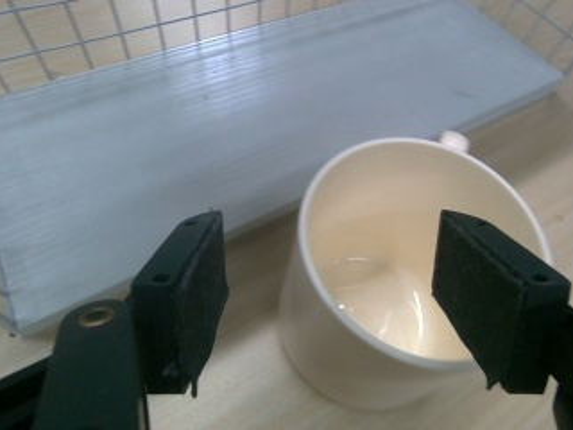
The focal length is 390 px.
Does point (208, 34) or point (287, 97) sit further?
point (208, 34)

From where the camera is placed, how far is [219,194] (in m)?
0.214

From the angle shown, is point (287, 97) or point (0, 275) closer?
point (0, 275)

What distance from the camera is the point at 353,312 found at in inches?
7.88

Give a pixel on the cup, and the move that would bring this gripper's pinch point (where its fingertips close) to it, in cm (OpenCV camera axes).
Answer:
(414,276), offset (5.9, 2.6, 9.9)

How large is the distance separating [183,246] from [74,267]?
130mm

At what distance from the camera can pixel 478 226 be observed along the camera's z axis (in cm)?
9.2

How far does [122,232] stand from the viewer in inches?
7.77

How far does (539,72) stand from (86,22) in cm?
35.2

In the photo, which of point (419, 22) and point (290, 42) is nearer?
point (290, 42)

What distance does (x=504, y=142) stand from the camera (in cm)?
27.2

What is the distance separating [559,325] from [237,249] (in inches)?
6.43

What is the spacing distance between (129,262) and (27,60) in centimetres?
19.1

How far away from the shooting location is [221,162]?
0.225 metres

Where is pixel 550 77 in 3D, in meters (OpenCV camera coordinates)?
(0.202, -0.105, 0.291)

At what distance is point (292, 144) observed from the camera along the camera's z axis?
236mm

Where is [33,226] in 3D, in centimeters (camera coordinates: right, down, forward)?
(-12.7, 0.6, 19.5)

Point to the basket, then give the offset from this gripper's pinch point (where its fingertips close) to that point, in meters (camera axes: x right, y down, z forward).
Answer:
(208, 135), offset (-0.058, -0.056, 0.121)

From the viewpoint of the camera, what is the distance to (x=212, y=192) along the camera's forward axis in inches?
8.42
